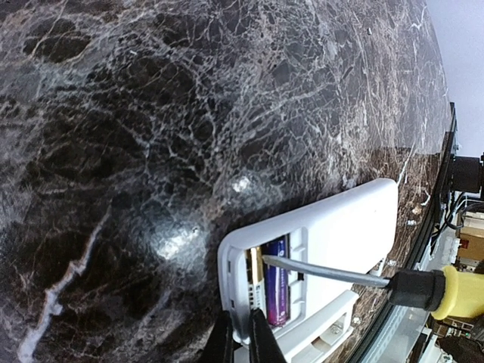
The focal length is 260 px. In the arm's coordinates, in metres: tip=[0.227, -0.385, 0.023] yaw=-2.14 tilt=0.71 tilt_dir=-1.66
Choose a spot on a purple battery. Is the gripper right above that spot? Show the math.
Purple battery: pixel (274, 275)
Where the gripper would land: (227, 308)
Gap right in the image ≈ 0.014 m
Gap up in the image ≈ 0.016 m
Image right, in the arm's axes = (cos(yaw), sin(yaw)) = (cos(-2.14), sin(-2.14)) = (-0.539, -0.842)
Image up, in the arm's axes = (-sin(yaw), cos(yaw)) = (0.842, -0.539)
Move = gap right · image right + gap up · image up = 0.014 · (-0.539, -0.842) + 0.016 · (0.842, -0.539) = (0.006, -0.020) m
Target = tip + move = (0.227, -0.385) + (0.006, -0.020) = (0.233, -0.405) m
Distance to move = √(0.006² + (-0.020)²) = 0.021 m
Lined up (within 0.02 m)? 0.021 ≥ 0.02, so no
